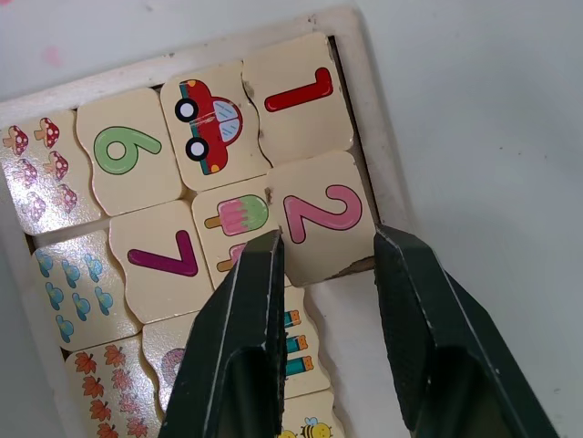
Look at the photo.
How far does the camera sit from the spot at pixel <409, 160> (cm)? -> about 10.9 cm
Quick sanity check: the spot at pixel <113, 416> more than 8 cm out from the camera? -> yes
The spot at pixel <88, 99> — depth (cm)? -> about 11.1 cm
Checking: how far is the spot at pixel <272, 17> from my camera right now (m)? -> about 0.107 m
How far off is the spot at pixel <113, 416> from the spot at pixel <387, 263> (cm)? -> about 10.5 cm
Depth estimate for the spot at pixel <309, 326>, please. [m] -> about 0.113 m
